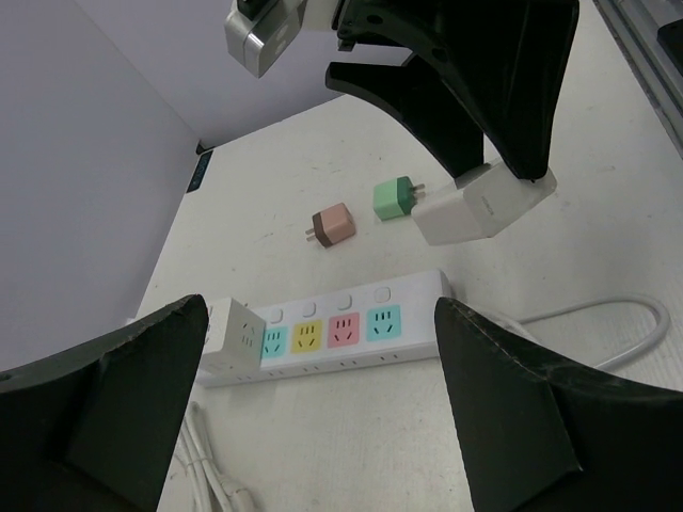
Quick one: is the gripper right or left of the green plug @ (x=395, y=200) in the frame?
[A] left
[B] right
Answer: [A] left
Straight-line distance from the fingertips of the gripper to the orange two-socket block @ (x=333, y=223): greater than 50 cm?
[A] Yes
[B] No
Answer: [B] No
